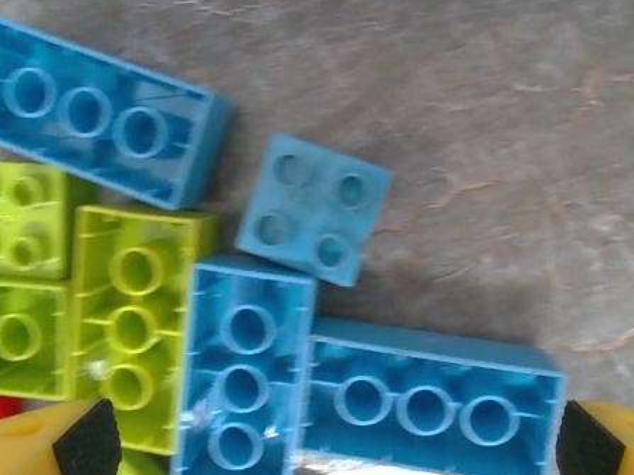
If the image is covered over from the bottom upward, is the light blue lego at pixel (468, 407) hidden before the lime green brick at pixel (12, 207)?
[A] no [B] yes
B
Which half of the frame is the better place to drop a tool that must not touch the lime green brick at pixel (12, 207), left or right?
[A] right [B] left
A
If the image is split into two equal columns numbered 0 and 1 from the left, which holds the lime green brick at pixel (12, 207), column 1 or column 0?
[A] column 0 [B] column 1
A
